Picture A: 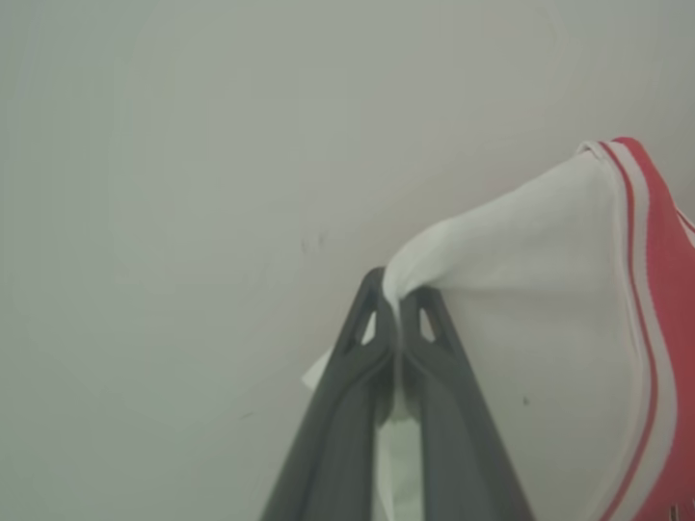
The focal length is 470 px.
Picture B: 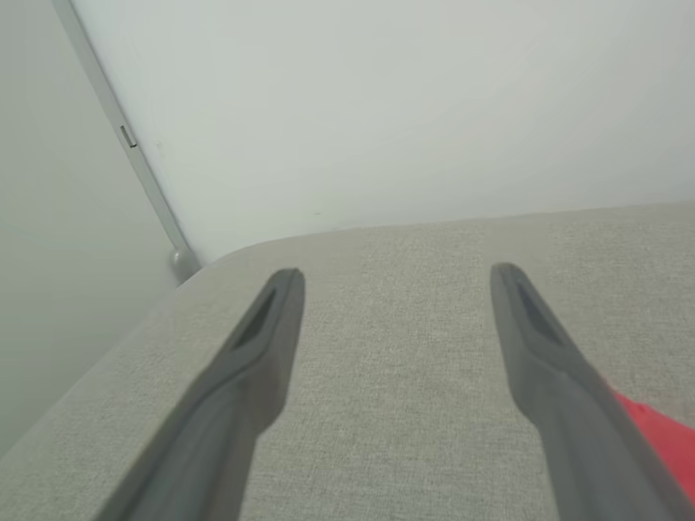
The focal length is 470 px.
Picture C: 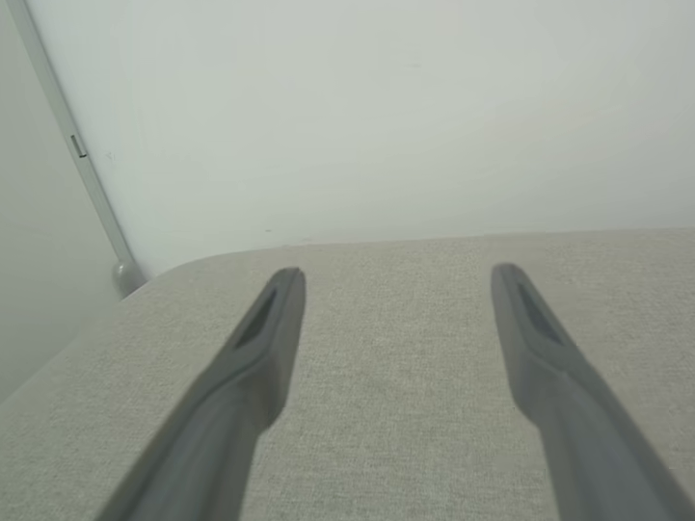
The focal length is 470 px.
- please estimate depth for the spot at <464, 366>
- Around 12 inches.
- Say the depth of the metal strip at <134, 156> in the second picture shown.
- It's about 33 inches away.
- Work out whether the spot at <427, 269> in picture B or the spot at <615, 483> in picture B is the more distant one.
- The spot at <427, 269> in picture B is deeper.
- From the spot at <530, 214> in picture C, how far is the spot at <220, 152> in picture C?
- Around 19 inches.
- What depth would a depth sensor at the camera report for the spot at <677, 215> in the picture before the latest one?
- Roughly 14 inches from the viewpoint.
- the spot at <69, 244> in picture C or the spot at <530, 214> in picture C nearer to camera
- The spot at <530, 214> in picture C is nearer.
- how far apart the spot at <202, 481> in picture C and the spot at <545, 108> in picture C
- 25 inches
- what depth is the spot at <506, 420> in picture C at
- 10 inches or so.
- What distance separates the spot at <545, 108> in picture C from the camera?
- Somewhere near 23 inches.
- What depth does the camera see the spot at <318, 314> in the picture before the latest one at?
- Roughly 15 inches.
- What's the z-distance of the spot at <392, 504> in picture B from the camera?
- Roughly 9 inches from the viewpoint.
